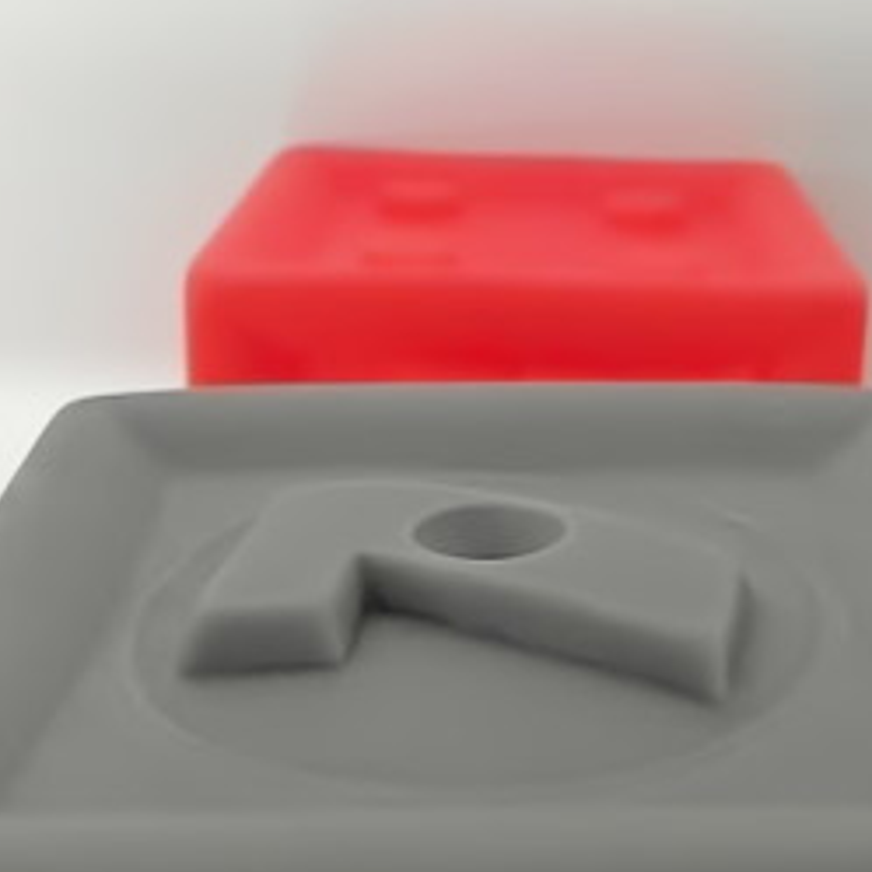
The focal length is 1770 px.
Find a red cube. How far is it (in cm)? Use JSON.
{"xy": [369, 260], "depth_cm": 14.2}
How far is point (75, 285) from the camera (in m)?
0.192
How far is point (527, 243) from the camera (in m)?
0.153
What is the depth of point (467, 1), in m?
0.183
